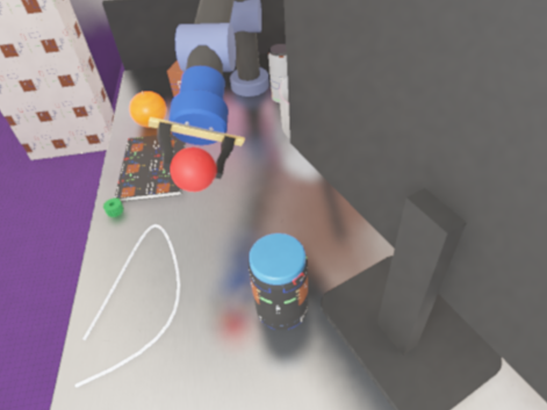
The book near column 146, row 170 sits 888 mm from the camera.
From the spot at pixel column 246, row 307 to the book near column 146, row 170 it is 387 mm.
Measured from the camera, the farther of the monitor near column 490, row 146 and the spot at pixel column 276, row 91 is the spot at pixel column 276, row 91.
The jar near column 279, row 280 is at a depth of 545 mm.
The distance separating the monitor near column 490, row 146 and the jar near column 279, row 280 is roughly 299 mm.
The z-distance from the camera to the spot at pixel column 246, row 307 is 674 mm.
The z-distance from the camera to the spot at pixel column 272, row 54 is 943 mm.
